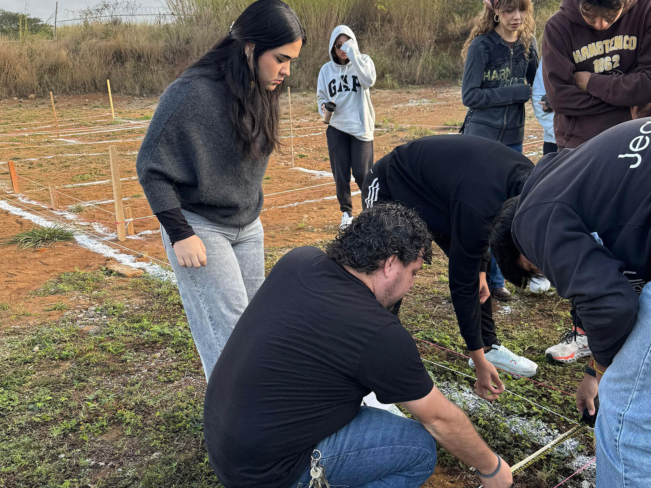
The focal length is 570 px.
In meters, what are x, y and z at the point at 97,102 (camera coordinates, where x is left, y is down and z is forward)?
(7.73, -4.81, 19.35)

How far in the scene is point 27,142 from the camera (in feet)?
39.6

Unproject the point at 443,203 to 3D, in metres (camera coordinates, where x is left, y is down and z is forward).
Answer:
(-0.51, -0.18, 2.50)

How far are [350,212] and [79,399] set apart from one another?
3.22 meters

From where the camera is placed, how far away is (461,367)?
330 cm

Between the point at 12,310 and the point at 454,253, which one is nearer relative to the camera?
the point at 454,253

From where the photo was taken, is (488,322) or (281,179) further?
(281,179)

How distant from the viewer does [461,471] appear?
8.23 feet

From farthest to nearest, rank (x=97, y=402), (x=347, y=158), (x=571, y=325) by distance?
(x=347, y=158), (x=571, y=325), (x=97, y=402)

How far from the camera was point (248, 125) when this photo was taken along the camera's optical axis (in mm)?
2226

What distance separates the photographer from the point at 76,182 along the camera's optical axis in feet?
28.0

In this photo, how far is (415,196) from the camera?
2622 millimetres

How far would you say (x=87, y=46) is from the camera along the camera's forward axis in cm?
2137

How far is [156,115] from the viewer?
2118mm

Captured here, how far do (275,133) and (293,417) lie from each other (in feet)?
3.95

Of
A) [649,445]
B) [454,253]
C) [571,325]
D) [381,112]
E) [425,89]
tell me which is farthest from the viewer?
[425,89]

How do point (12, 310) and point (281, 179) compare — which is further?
point (281, 179)

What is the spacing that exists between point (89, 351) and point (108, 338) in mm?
181

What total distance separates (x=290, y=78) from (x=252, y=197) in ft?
60.1

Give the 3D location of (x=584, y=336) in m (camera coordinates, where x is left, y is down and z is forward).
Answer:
(-1.56, 0.56, 3.47)

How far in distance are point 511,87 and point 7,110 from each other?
697 inches

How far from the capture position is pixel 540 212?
156 cm

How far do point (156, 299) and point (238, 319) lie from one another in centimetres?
232
